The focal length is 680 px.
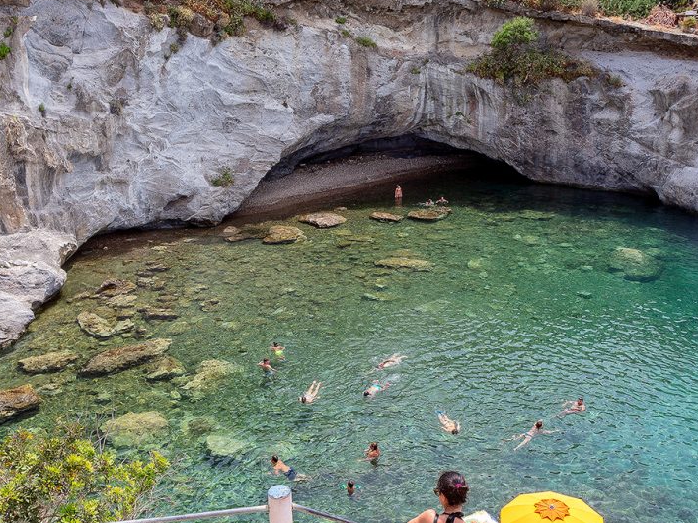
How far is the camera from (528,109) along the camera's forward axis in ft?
112

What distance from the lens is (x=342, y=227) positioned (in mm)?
29416

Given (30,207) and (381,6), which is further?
(381,6)

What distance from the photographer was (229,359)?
19445 millimetres

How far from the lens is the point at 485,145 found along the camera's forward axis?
118ft

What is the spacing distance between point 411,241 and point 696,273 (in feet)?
35.4

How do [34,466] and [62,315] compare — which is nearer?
[34,466]

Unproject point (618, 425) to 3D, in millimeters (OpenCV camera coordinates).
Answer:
(6581, 4008, 16560)

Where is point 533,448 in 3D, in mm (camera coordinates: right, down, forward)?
(4265, 4314, 15709)

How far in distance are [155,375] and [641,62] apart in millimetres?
27059

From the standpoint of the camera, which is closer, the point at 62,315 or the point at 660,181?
the point at 62,315

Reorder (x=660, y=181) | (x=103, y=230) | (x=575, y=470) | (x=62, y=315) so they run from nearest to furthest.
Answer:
1. (x=575, y=470)
2. (x=62, y=315)
3. (x=103, y=230)
4. (x=660, y=181)

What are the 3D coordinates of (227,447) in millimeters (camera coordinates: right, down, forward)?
(-2799, 4289, 15827)

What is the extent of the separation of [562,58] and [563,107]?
7.82 ft

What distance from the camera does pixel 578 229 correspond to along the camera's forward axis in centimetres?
2925

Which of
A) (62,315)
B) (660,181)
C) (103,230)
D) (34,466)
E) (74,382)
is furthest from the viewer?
(660,181)

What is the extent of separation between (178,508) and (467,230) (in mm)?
18496

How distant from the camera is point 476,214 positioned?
3111 cm

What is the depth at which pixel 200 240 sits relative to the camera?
91.5 ft

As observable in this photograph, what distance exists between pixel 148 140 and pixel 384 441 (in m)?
16.9

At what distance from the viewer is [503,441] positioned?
16.0m

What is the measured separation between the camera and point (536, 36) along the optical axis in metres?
32.6

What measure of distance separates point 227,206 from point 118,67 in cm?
709
